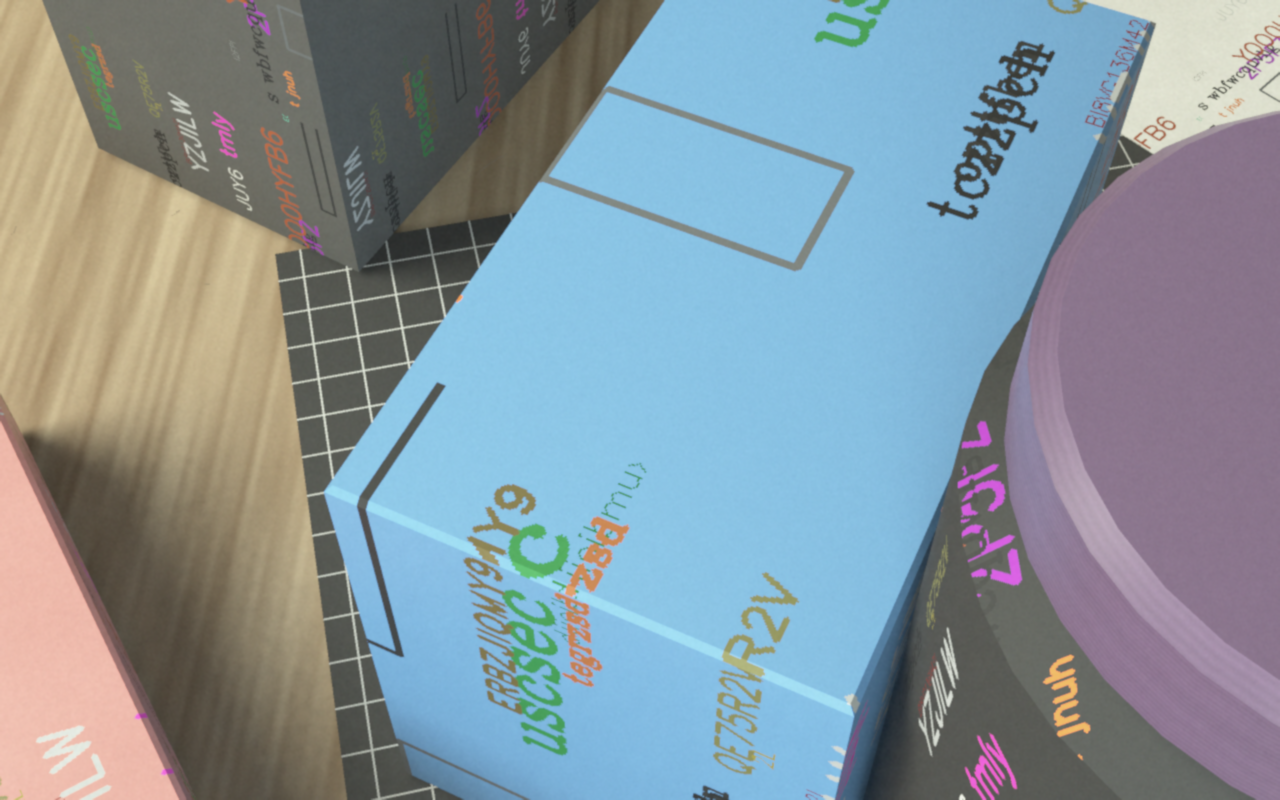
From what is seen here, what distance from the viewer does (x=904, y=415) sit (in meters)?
0.193

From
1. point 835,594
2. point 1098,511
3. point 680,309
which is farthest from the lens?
point 680,309

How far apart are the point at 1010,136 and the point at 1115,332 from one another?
3.48 inches

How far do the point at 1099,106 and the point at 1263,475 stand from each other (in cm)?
10.5

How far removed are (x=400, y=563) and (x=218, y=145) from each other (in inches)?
5.35

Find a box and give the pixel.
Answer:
(721, 396)

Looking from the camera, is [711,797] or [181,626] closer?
[711,797]

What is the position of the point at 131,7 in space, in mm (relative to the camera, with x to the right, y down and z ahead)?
(-86, -67, 284)

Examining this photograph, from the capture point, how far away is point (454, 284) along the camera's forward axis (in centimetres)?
30.9

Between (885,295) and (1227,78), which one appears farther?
(1227,78)

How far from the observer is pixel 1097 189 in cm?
24.5

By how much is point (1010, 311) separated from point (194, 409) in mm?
154

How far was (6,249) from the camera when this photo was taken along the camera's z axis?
0.315 m

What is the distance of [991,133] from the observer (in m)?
0.219

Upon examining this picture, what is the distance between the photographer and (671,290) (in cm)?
20.4

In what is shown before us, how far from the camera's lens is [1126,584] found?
0.408 feet

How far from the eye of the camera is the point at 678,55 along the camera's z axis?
22.8 centimetres

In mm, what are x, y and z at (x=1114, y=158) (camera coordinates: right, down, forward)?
(93, -47, 327)
